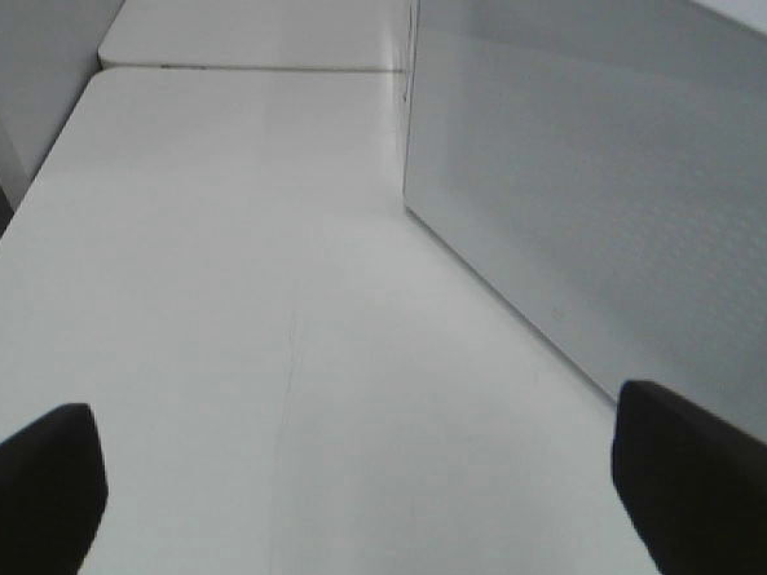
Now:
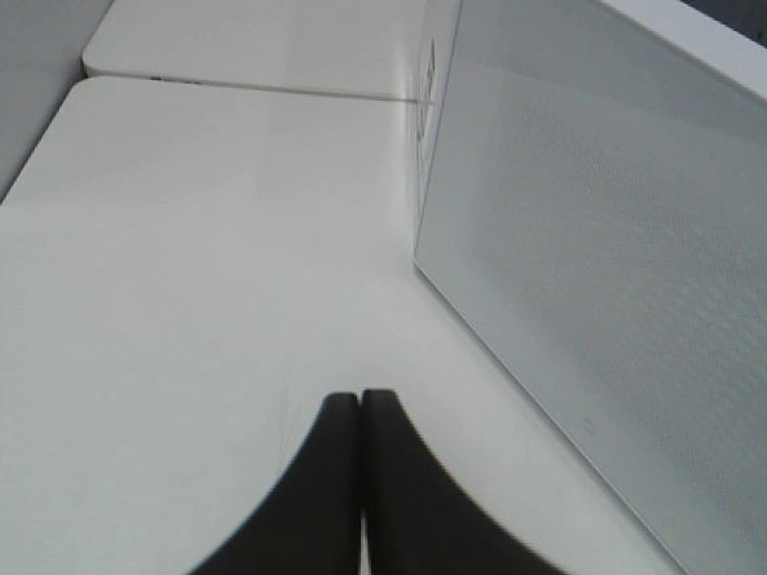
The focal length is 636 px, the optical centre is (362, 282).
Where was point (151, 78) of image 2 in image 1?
[161, 66]
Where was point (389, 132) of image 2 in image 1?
[379, 99]
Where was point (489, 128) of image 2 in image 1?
[453, 61]
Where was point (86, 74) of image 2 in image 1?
[102, 66]
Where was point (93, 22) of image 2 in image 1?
[106, 22]
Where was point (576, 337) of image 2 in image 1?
[540, 238]
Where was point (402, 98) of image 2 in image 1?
[390, 69]
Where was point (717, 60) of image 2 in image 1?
out of view
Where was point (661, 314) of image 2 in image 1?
[602, 197]
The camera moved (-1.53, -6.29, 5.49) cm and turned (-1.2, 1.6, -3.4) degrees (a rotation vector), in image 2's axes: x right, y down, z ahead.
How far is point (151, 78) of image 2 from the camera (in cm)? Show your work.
Match in image 1: (161, 66)
Lens distortion: small
Corrected for the turn = (161, 66) rotated by (1.2, -1.6, 3.4) degrees = (154, 37)
Parallax in y = 37 - 78 = -41 px
Pixels from centre = 37 - 282 = -245 px
Depth = (focal length * move down - pixels from centre * move ahead) / parallax = (636 * (-6.29) - (-245) * 5.49) / (-41) = (-4000.44 - (-1345.05)) / (-41) = -2655.39 / (-41) = 64.8 cm
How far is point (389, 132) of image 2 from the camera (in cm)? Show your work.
Match in image 1: (379, 99)
Lens distortion: small
Corrected for the turn = (379, 99) rotated by (1.2, -1.6, 3.4) degrees = (373, 85)
Parallax in y = 85 - 132 = -47 px
Pixels from centre = 85 - 282 = -197 px
Depth = (focal length * move down - pixels from centre * move ahead) / parallax = (636 * (-6.29) - (-197) * 5.49) / (-47) = (-4000.44 - (-1081.53)) / (-47) = -2918.91 / (-47) = 62.1 cm
